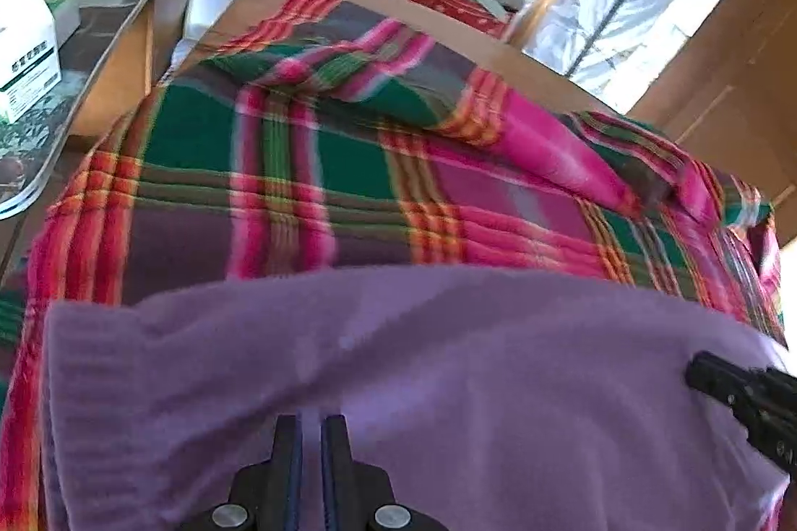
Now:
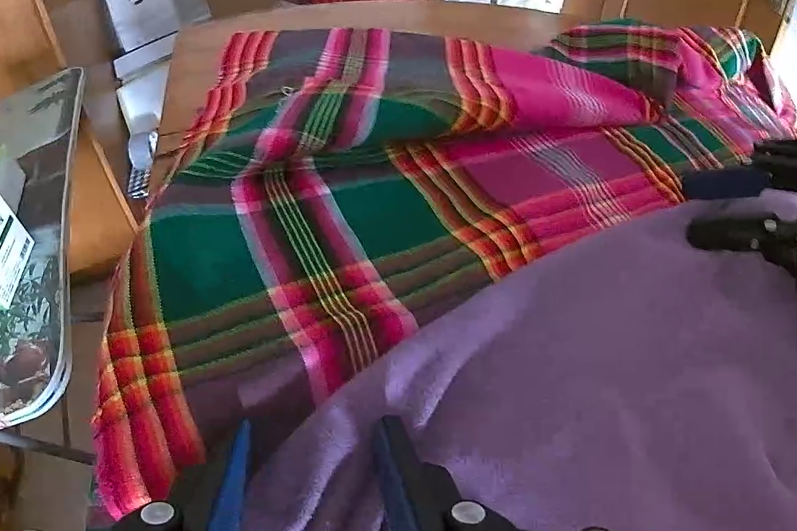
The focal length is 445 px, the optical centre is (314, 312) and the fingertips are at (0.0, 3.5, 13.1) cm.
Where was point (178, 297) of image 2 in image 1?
[161, 147]
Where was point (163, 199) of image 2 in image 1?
[187, 72]
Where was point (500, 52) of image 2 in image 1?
[519, 97]
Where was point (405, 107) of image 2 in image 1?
[408, 92]
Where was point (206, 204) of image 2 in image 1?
[216, 91]
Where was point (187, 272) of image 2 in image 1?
[177, 133]
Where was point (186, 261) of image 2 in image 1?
[180, 124]
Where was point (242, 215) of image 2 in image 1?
[239, 113]
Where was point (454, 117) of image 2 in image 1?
[443, 118]
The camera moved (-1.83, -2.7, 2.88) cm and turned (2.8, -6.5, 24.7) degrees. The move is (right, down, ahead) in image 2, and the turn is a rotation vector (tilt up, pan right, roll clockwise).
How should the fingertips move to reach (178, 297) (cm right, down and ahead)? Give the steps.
In image 1: (161, 147)
Lens distortion: too large to triangulate
Depth ≈ 14.4 cm
Right of the camera ≈ -4.6 cm
Down from the camera ≈ -0.5 cm
From the fingertips = (right, down, depth) - fingertips = (-4.6, -0.5, 14.4) - (0.0, 3.5, 13.1) = (-4.6, -4.0, 1.3) cm
Between the fingers? no
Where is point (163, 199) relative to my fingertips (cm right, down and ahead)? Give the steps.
In image 1: (187, 72)
Lens distortion: too large to triangulate
Depth ≈ 14.9 cm
Right of the camera ≈ -5.4 cm
Down from the camera ≈ -4.0 cm
From the fingertips = (right, down, depth) - fingertips = (-5.4, -4.0, 14.9) - (0.0, 3.5, 13.1) = (-5.4, -7.5, 1.8) cm
Between the fingers? no
